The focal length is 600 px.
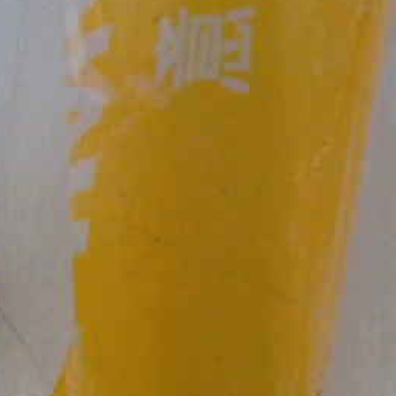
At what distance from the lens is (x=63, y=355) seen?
0.403ft

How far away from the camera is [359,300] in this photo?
0.13 meters

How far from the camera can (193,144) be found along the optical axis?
2.21 inches

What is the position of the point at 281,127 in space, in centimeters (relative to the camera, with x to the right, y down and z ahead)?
(0.8, -0.7, 5.8)

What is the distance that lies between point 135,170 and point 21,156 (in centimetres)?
8.7

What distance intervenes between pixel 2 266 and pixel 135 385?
8.3 cm

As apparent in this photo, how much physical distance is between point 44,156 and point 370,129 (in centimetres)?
7.4

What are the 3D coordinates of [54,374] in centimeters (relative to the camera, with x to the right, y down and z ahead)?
(-3.0, 3.7, 12.1)

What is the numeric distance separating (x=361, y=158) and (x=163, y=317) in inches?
3.24

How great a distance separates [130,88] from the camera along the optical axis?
0.06 meters

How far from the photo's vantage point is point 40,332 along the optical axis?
0.12 meters

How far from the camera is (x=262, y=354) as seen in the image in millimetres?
54

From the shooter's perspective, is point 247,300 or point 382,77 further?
point 382,77

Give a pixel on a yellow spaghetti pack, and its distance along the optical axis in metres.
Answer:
(224,196), 0.056 metres

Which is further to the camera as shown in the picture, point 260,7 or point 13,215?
point 13,215

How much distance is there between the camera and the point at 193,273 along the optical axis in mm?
54

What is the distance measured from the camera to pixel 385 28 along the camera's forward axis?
0.457ft
